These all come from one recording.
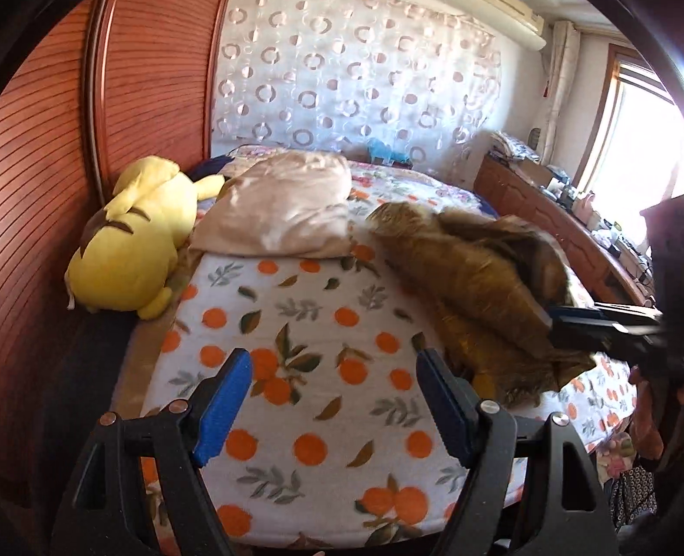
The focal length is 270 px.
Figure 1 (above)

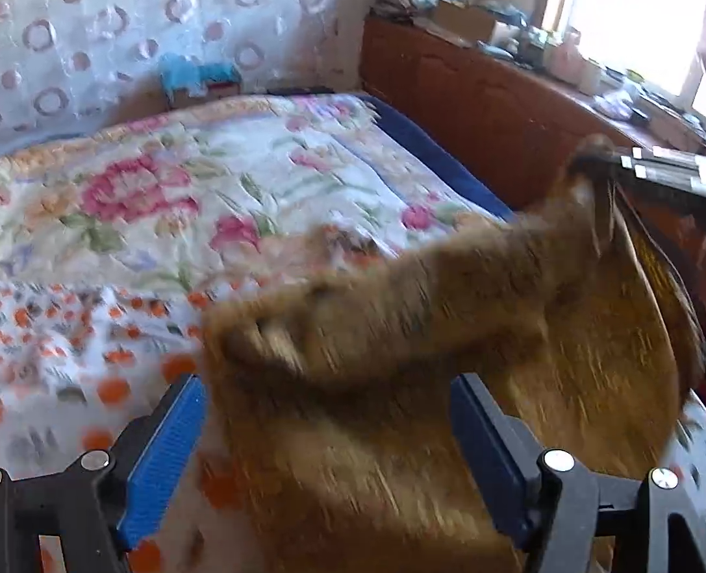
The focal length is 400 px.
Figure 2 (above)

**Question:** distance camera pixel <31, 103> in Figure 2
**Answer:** Pixel <31, 103> in Figure 2 appears at a camera distance of 115.6 centimeters.

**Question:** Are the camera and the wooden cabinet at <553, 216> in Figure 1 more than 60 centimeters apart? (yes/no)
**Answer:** yes

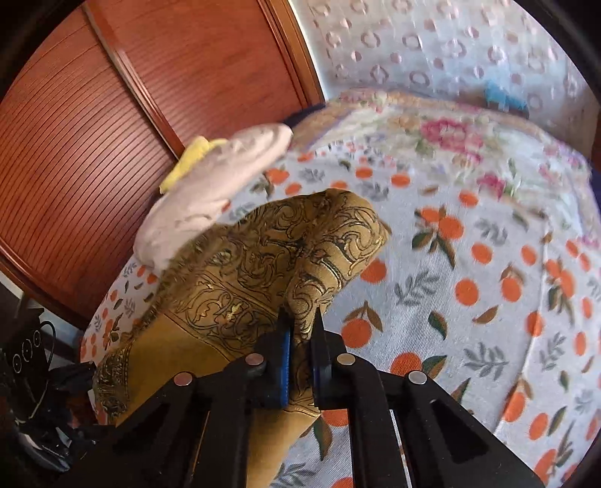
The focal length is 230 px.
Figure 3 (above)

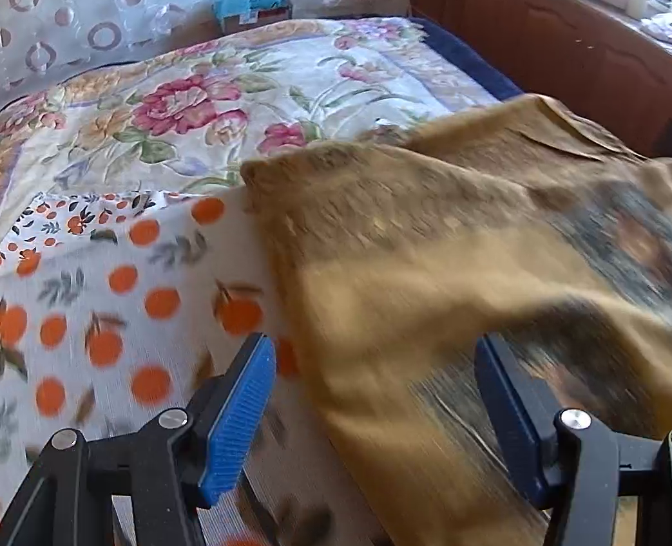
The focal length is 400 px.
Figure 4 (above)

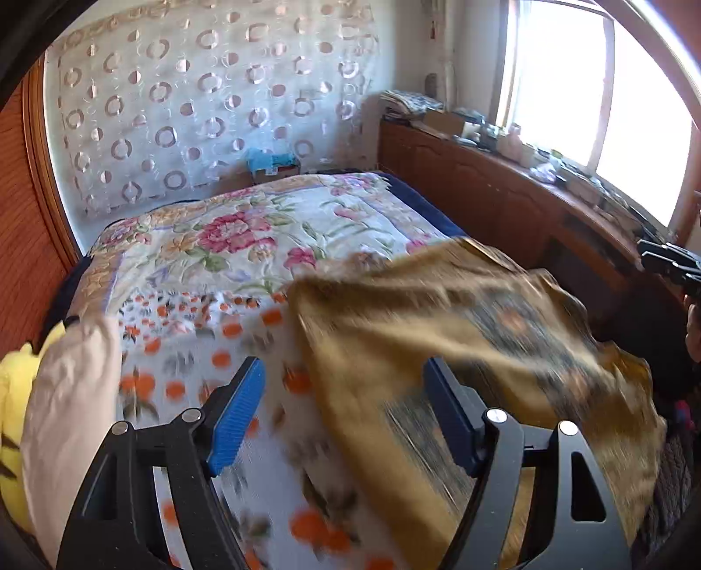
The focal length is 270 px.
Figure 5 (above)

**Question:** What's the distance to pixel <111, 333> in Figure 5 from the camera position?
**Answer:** Pixel <111, 333> in Figure 5 is at a depth of 19.1 centimeters.

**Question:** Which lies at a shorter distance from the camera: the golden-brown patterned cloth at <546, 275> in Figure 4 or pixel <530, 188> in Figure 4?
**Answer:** Of the two, the golden-brown patterned cloth at <546, 275> in Figure 4 and pixel <530, 188> in Figure 4, the one nearest the camera is the golden-brown patterned cloth at <546, 275> in Figure 4.

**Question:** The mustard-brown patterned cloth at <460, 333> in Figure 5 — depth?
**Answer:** The mustard-brown patterned cloth at <460, 333> in Figure 5 sits 23.6 centimeters from the camera.

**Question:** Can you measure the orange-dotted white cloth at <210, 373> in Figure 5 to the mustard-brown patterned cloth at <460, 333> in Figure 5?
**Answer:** The estimated distance from the mustard-brown patterned cloth at <460, 333> in Figure 5 to the orange-dotted white cloth at <210, 373> in Figure 5 is 22.8 centimeters.

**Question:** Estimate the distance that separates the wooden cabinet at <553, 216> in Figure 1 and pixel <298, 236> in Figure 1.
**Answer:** The actual distance between the wooden cabinet at <553, 216> in Figure 1 and pixel <298, 236> in Figure 1 is close to 178.3 centimeters.

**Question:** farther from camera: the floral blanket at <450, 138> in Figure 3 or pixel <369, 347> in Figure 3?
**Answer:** Between the floral blanket at <450, 138> in Figure 3 and pixel <369, 347> in Figure 3, the greater distance from the camera belongs to the floral blanket at <450, 138> in Figure 3.

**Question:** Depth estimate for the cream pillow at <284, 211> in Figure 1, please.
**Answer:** The scene depth at the cream pillow at <284, 211> in Figure 1 is 26.0 centimeters.

